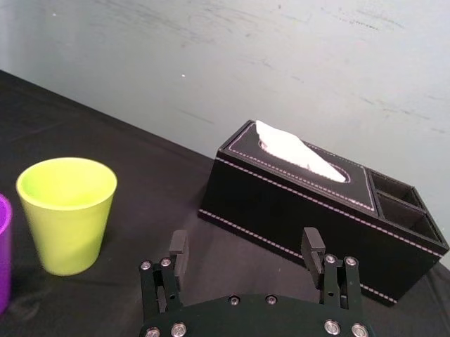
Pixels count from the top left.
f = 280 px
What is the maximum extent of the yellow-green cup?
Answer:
0.093 m
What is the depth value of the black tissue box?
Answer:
0.273 m
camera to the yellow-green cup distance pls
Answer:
0.178 m
